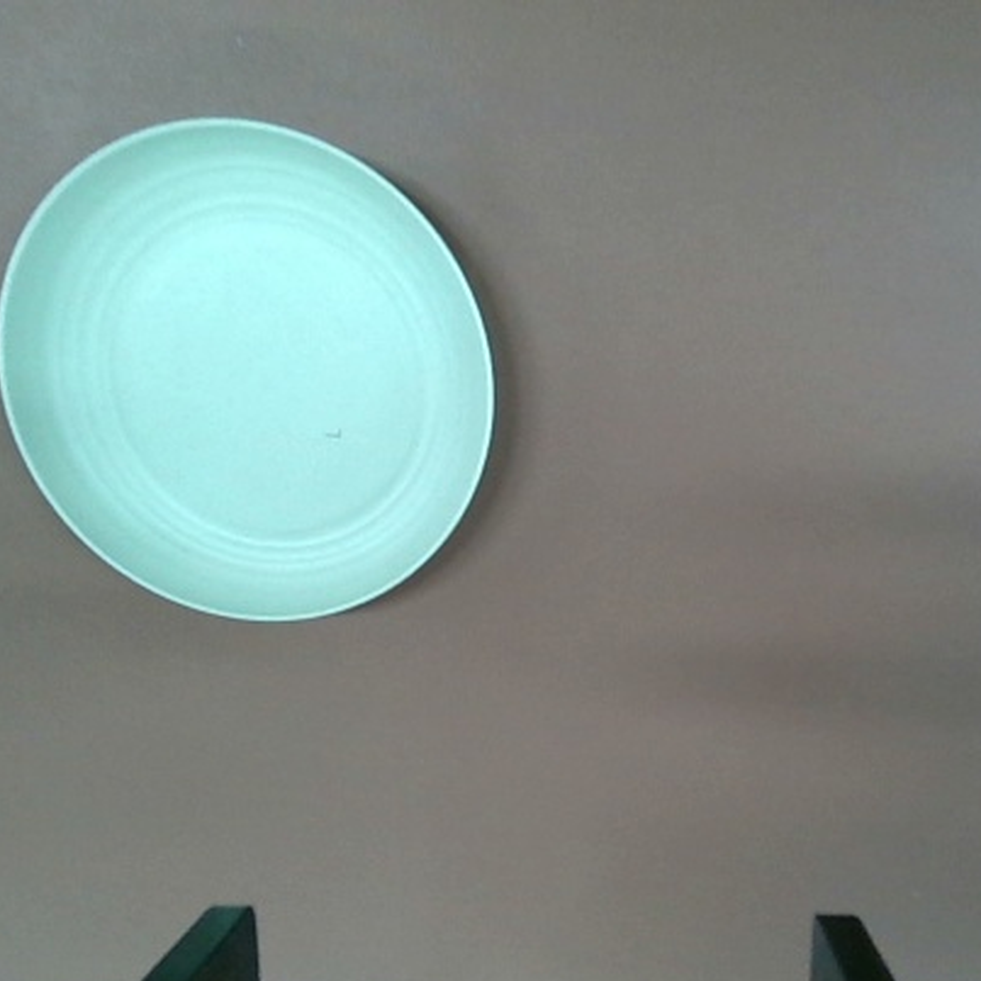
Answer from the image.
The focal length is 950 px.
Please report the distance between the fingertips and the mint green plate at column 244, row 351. 14.5in
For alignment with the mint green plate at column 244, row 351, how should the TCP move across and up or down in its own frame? left by 6.2in / up by 5.4in
